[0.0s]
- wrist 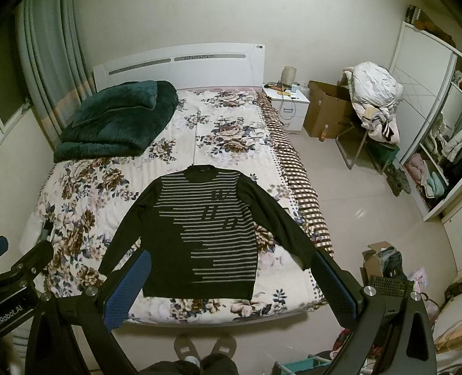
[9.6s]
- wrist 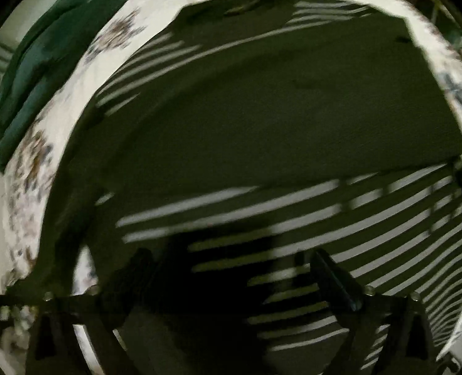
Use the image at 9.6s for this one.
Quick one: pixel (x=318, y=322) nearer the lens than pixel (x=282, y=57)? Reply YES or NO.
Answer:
YES
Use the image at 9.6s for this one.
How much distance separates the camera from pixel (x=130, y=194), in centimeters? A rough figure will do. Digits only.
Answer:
19
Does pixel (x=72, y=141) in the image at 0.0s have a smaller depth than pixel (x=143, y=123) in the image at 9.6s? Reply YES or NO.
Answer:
NO
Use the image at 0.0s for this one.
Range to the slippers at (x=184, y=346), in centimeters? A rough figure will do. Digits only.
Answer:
73
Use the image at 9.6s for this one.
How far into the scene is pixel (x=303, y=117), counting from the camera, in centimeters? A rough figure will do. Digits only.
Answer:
15
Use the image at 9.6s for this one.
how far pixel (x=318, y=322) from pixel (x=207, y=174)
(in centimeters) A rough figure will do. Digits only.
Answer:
18
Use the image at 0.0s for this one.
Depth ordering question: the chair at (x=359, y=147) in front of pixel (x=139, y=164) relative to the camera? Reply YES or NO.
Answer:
NO
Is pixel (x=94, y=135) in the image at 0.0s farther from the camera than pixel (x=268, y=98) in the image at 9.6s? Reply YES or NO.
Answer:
YES
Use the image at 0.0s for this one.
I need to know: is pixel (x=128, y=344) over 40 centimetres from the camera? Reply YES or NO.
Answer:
YES
